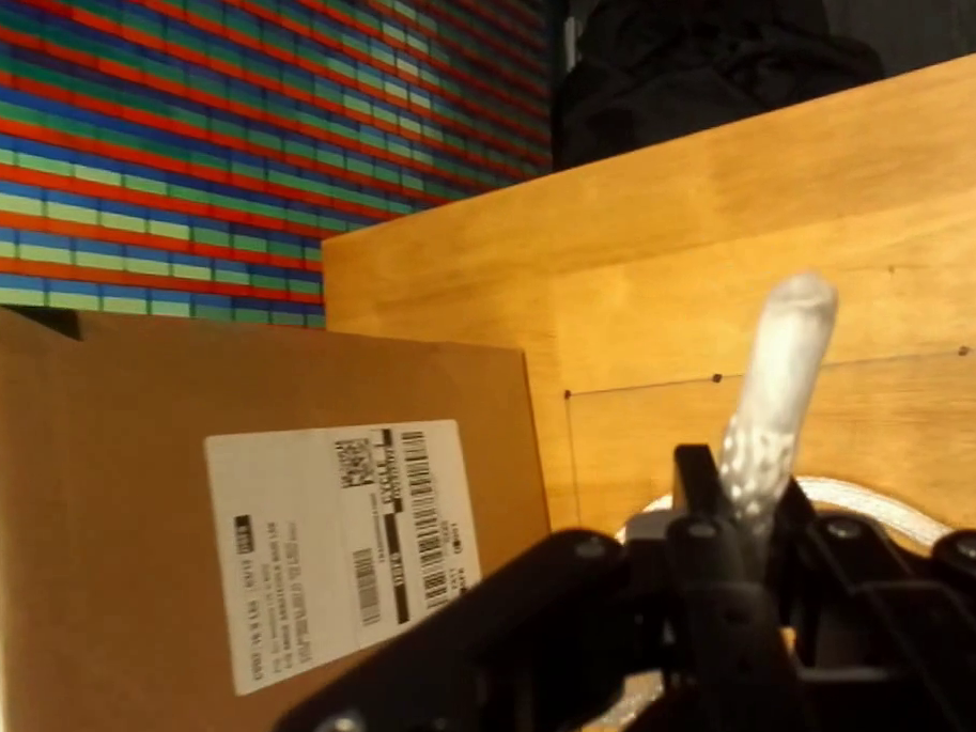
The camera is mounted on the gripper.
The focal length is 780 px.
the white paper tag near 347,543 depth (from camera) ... 35.6cm
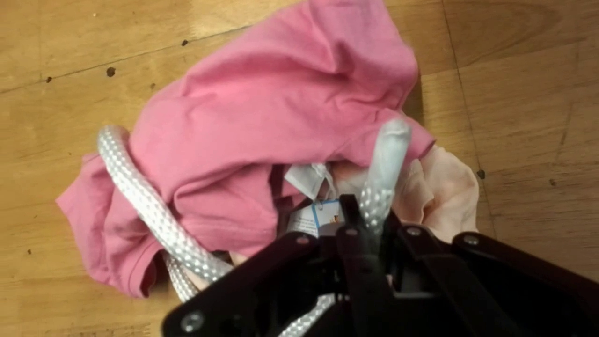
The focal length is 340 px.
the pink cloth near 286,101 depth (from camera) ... 16.7cm
